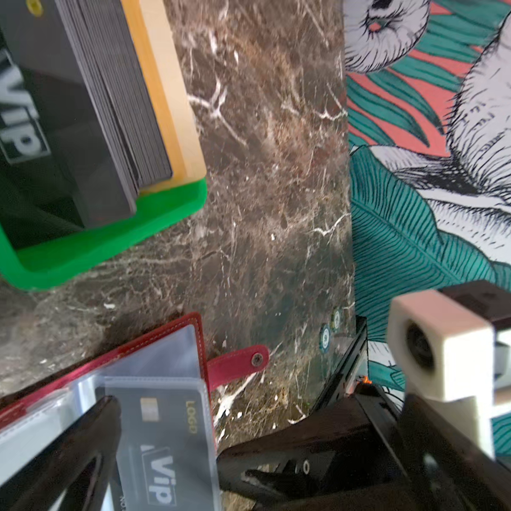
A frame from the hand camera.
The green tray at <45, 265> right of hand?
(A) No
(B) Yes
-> (A) No
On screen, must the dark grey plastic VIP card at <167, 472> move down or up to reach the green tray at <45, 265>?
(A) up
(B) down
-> (A) up
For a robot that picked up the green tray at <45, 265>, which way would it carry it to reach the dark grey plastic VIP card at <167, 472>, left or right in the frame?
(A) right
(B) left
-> (A) right
